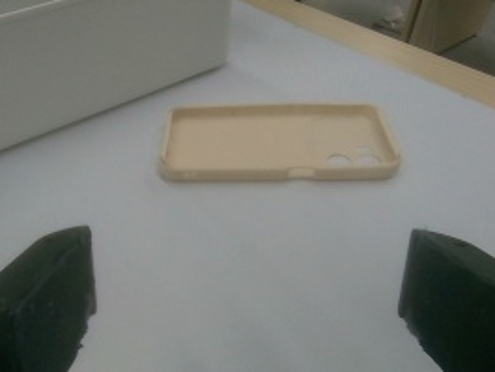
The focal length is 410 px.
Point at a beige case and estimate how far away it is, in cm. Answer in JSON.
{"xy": [316, 141], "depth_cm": 30.2}
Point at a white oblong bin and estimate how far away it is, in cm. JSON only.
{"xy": [0, 66], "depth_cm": 26.9}
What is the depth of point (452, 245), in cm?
8.5
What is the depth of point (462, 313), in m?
0.078
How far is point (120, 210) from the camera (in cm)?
26.5
